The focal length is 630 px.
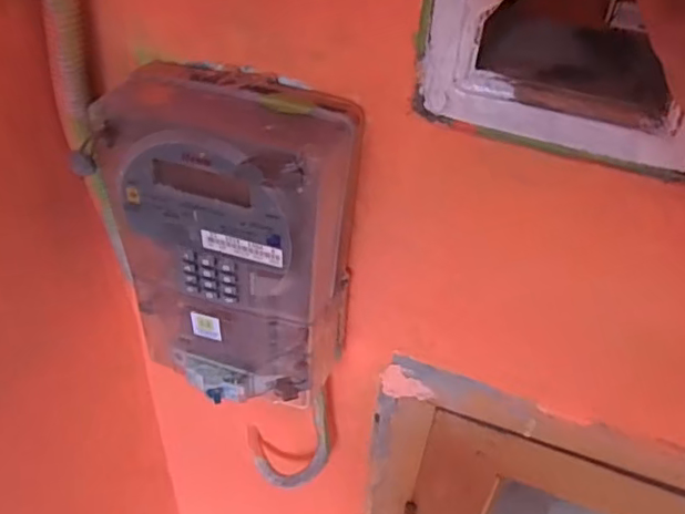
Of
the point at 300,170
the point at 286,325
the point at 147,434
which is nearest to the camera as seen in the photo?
the point at 300,170

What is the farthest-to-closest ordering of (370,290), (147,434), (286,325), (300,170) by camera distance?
1. (147,434)
2. (370,290)
3. (286,325)
4. (300,170)

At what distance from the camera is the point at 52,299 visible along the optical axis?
0.47 meters

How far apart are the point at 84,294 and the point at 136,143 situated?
20.4 centimetres

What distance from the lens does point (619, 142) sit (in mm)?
305

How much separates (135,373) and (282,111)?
0.38 metres

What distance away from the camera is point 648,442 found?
0.43m

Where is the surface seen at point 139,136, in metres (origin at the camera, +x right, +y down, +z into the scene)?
(-0.107, -0.063, 0.330)

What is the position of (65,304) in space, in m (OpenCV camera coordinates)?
(-0.212, 0.036, 0.480)

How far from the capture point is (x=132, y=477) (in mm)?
644

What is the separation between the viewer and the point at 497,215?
0.36 meters

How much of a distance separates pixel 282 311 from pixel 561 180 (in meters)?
0.17

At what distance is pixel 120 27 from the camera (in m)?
0.38

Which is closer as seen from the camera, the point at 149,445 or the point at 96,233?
the point at 96,233

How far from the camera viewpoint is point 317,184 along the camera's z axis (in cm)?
31.6

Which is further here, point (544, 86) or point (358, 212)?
point (358, 212)

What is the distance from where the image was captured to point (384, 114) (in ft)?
1.13

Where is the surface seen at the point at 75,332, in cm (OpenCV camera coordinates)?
(-21.8, 6.2, 51.3)

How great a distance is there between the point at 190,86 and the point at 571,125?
20.0 cm

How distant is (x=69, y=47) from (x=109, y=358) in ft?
0.97

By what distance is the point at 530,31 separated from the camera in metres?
0.34

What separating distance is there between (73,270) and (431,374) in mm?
276
